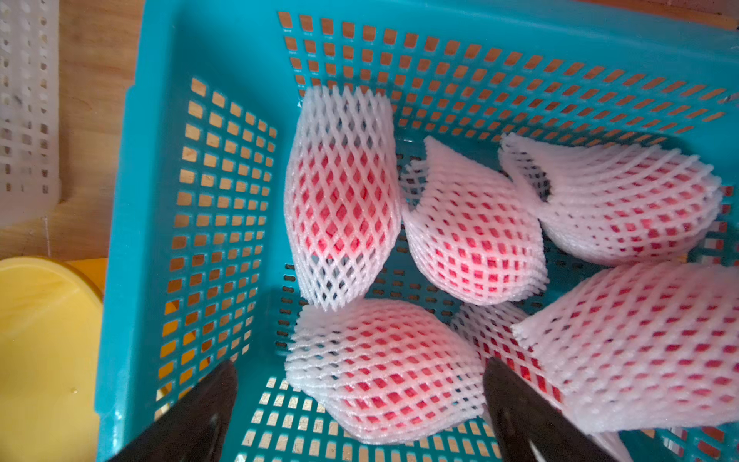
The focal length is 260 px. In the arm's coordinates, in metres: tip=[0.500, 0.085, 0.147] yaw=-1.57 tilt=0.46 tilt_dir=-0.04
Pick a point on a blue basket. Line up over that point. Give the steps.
Blue basket: pixel (558, 71)
Going straight down, the gripper lands at: (361, 308)
Gap right in the picture: about 0.101 m
Gap up in the picture: about 0.125 m
Picture right, in the arm's axes = (cos(yaw), sin(yaw)) = (cos(-1.57), sin(-1.57)) = (0.001, -1.000)
Picture up, in the arm's axes = (-sin(yaw), cos(yaw)) = (1.000, 0.001)
Move = gap right * picture right + gap up * picture up = 0.101 * (0.001, -1.000) + 0.125 * (1.000, 0.001) = (0.125, -0.101) m
Target = tip + move = (0.500, 0.085) + (0.125, -0.101) = (0.625, -0.016) m
Distance to move = sqrt(0.125^2 + (-0.101)^2) = 0.161 m
Lined up before moving (within 0.02 m)? 0.161 >= 0.02, so no
